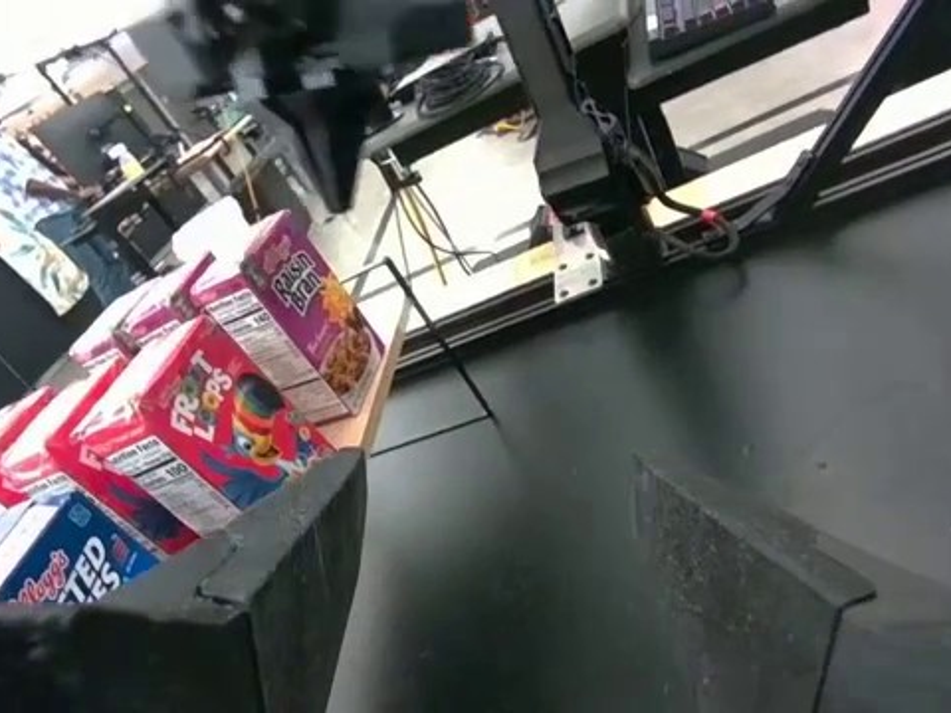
the blue cereal box located at 66,557 height off gripper centerline, wrist view: Down by 8.4cm.
the pink Raisin Bran cereal box located at 278,300 axial distance ahead of gripper: 27.0cm.
the blue cereal box located at 66,557 sideways correction: Left by 14.0cm.
the pink Raisin Bran cereal box located at 278,300 left/right of gripper: Left.
